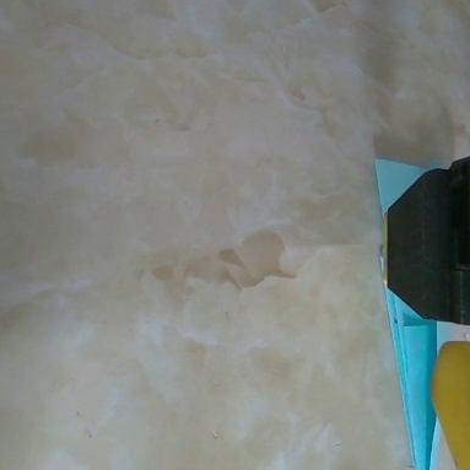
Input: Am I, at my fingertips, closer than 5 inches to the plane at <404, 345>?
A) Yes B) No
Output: B
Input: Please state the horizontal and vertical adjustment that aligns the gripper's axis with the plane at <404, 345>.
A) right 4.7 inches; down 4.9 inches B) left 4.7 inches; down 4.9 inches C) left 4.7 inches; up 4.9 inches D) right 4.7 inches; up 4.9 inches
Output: A
